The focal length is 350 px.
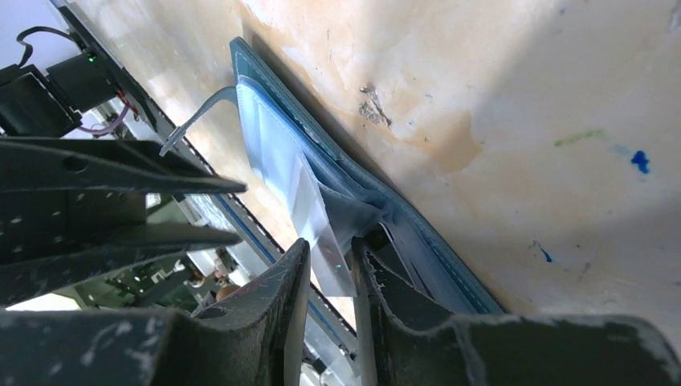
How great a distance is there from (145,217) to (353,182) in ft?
0.555

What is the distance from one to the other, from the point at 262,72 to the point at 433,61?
69 millimetres

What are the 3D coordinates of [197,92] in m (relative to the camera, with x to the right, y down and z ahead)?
(-0.095, -0.068, 0.229)

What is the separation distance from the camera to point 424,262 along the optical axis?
0.379 feet

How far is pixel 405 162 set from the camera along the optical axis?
4.04 inches

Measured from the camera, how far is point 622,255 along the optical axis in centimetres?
6.7

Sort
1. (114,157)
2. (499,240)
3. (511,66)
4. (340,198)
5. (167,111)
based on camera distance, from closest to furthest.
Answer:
(511,66) → (499,240) → (340,198) → (114,157) → (167,111)

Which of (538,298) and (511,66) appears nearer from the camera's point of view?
(511,66)

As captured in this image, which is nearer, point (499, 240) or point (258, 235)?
point (499, 240)

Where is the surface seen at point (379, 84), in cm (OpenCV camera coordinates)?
(1.0, -2.9, 9.0)

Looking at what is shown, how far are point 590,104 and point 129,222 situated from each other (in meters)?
0.234

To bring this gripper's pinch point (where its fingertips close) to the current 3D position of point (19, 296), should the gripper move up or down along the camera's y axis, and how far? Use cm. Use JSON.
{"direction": "down", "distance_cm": 2.6}

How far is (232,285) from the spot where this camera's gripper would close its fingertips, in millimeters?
1255

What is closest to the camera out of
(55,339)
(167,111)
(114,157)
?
(55,339)

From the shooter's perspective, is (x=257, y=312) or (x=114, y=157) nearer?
(x=257, y=312)

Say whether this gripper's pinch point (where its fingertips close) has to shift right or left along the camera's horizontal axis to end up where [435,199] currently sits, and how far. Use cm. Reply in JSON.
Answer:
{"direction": "right", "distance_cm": 3.2}

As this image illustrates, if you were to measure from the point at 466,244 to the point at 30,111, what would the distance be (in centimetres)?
51.4

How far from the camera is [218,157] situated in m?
0.309

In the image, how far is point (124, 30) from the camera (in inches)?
11.04

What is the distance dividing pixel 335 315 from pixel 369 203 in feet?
0.869

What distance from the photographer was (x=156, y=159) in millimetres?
217

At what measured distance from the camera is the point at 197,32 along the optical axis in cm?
16.3

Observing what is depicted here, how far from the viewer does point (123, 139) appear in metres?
0.211

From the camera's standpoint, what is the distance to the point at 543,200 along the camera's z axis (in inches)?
2.90

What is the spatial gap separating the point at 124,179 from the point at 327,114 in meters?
0.120

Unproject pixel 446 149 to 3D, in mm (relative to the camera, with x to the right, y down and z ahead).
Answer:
(26, -11, 86)

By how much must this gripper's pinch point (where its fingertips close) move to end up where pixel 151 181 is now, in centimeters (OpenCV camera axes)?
(-9.5, -2.8, 3.2)
